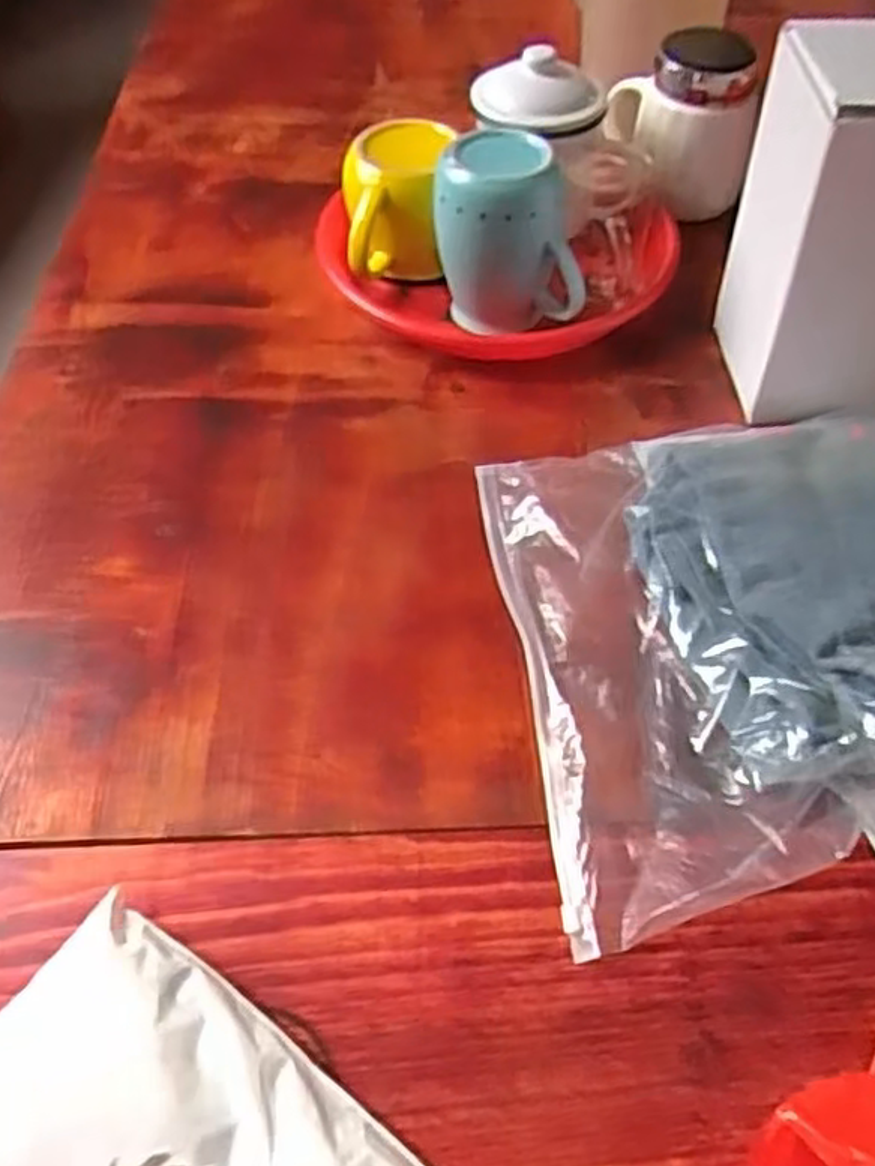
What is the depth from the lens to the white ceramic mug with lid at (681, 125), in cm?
73.8
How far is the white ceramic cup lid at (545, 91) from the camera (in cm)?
67.3
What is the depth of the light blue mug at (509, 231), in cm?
64.9
